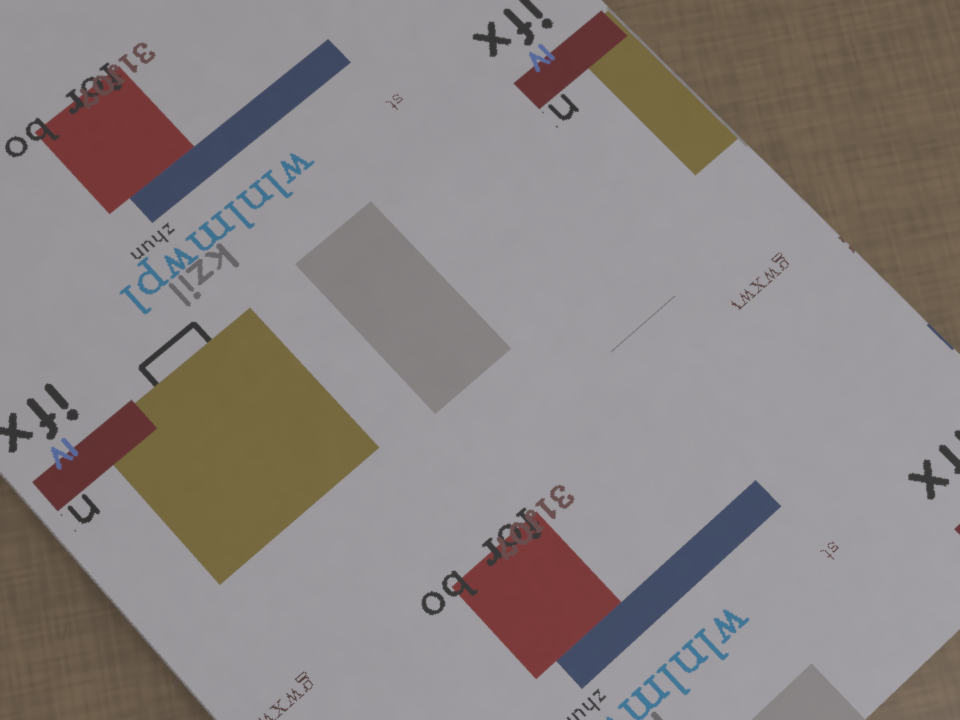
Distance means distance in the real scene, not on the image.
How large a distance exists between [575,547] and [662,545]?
18 mm

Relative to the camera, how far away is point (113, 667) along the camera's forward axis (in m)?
0.478

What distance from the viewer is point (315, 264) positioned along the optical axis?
1.612 feet

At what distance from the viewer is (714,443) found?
48.1cm

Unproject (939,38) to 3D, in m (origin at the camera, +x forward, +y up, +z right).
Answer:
(0.526, 0.075, 0.107)

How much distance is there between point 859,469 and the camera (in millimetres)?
480

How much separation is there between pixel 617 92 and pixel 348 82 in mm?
60

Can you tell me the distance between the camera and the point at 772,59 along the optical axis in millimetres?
524

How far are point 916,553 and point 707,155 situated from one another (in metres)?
0.099

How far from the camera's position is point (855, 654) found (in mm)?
468

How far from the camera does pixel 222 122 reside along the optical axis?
50.1 cm

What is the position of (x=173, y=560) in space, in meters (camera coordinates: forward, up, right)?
(0.471, -0.042, -0.064)

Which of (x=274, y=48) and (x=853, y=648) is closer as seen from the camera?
(x=853, y=648)

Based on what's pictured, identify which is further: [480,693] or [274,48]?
[274,48]

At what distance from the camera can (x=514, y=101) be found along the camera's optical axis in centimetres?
50.4

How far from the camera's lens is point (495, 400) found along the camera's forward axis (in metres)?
0.483

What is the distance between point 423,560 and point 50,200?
0.115 metres

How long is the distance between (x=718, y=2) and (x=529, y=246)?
81 millimetres

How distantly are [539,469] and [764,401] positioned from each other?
51 millimetres

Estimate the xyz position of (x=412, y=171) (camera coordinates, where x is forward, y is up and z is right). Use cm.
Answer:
(49.9, 4.2, -1.5)
